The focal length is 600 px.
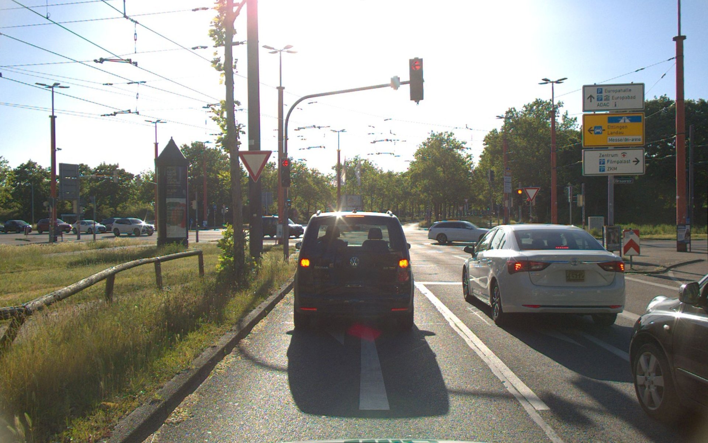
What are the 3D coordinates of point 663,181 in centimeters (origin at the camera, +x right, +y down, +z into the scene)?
(3327, -385, 6518)

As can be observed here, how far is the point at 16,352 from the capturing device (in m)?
4.75

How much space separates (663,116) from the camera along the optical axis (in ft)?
212

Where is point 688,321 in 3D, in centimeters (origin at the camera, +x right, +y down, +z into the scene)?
(240, 72, 435)

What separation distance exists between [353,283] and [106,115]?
17.7m

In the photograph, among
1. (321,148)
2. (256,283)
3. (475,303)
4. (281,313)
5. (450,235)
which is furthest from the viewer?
(450,235)

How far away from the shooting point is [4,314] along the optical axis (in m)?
4.34

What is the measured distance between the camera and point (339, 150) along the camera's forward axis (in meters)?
79.4

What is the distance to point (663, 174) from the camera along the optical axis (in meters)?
64.6

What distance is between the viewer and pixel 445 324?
8.80 m

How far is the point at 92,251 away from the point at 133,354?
74.9 ft

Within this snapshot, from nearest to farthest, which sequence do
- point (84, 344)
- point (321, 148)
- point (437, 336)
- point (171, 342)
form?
point (84, 344) < point (171, 342) < point (437, 336) < point (321, 148)

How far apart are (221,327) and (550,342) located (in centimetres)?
423

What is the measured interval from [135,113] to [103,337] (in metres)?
17.7

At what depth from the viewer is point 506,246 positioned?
9080 millimetres

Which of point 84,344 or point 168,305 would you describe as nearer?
point 84,344

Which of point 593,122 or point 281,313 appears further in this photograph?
point 593,122

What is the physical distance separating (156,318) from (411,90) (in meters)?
11.1

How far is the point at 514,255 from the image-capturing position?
8531 millimetres

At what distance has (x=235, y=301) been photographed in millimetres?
9610

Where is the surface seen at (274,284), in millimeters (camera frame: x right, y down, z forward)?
(-1785, 1333, 12470)

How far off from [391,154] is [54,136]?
3099 centimetres

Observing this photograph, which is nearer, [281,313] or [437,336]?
[437,336]
